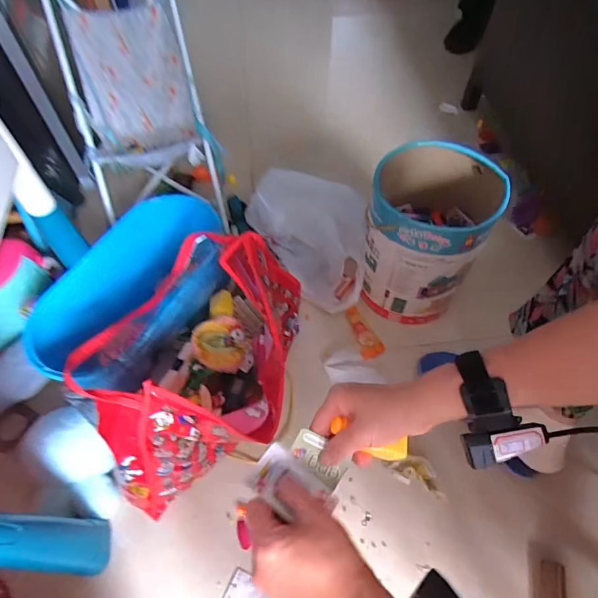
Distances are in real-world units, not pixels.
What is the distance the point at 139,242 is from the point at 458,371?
62.3cm

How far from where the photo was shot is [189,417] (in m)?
0.534

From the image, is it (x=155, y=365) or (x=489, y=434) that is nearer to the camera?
(x=489, y=434)

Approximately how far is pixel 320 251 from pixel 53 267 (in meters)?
0.544

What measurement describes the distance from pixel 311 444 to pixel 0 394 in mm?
638

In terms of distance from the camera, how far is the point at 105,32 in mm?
857

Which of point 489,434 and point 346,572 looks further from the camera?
point 489,434

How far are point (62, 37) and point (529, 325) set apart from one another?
99.9cm

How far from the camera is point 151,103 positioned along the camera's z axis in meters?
0.944

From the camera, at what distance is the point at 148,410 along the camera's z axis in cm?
51.6

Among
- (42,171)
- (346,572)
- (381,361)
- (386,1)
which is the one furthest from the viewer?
(386,1)

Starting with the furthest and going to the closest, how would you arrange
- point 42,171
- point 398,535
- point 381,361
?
point 42,171
point 381,361
point 398,535

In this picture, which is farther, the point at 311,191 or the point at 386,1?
the point at 386,1

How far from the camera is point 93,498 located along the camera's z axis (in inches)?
26.35

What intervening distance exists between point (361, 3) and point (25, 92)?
166.2 cm

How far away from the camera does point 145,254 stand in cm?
78.5

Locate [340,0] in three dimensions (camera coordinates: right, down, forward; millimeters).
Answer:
(189, -1353, 1883)

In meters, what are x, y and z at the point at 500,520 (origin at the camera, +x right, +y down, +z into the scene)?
(0.347, 0.382, 0.717)

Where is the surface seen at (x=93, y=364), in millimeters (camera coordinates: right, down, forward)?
(-303, 96, 612)

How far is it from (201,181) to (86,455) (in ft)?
2.416

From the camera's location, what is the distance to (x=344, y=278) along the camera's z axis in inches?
37.21

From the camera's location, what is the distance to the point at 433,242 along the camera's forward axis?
659 mm

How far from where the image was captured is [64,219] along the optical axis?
2.178 feet
